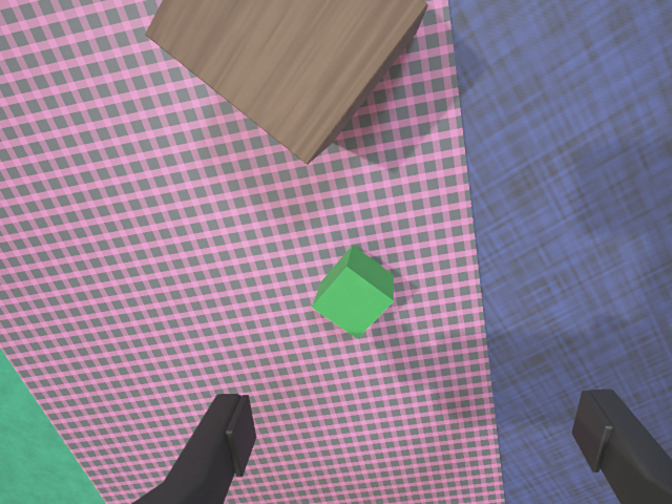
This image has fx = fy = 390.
(1) Between the block located at (355, 292) and the cube located at (289, 58), which sits closer to the tool tip?
Solution: The block.
(2) Say how far the tool tip is from the surface at (627, 180).
Solution: About 0.154 meters.
